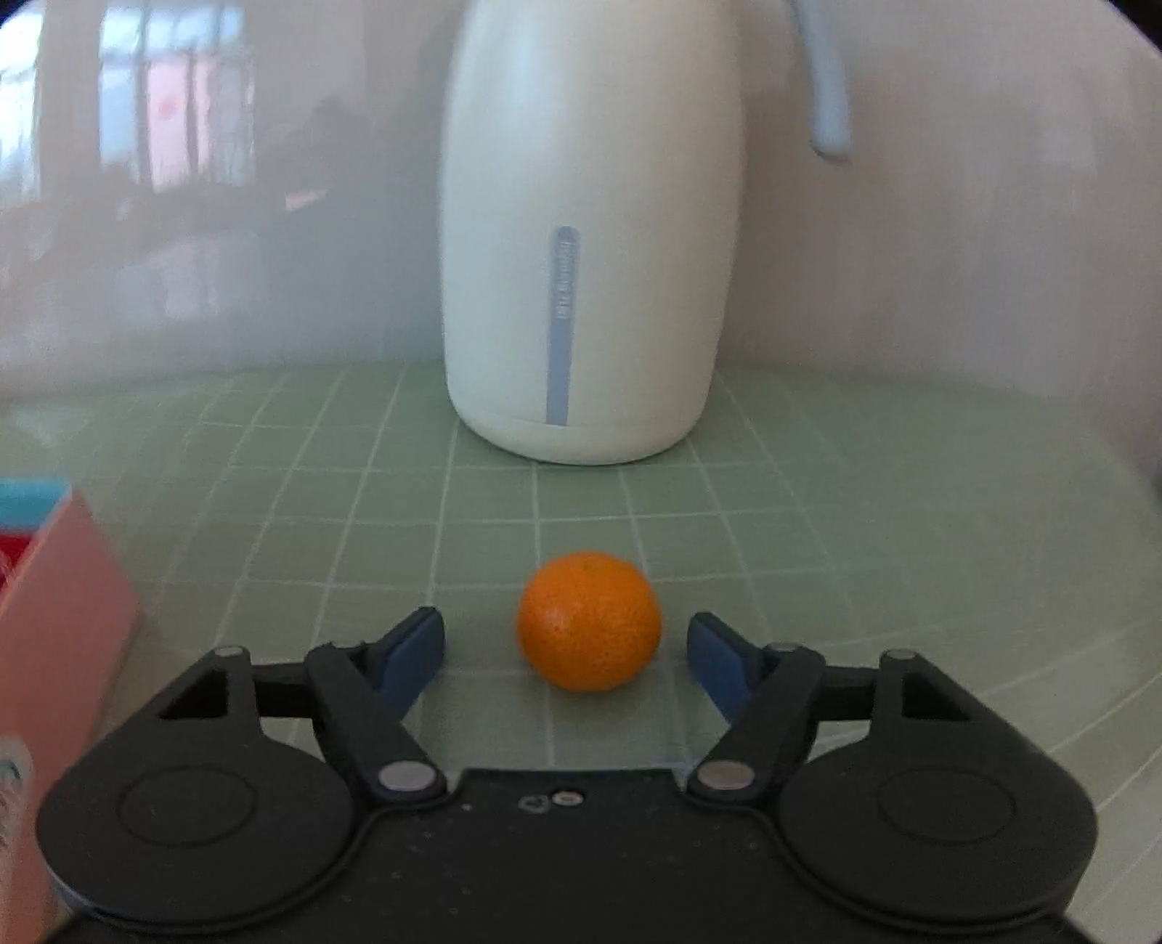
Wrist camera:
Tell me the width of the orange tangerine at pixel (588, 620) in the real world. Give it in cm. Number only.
4.0

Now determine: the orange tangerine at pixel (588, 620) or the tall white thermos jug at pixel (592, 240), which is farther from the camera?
tall white thermos jug

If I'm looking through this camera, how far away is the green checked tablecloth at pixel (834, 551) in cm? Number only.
19.7

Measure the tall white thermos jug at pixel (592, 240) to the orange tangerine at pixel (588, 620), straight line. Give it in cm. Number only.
13.5

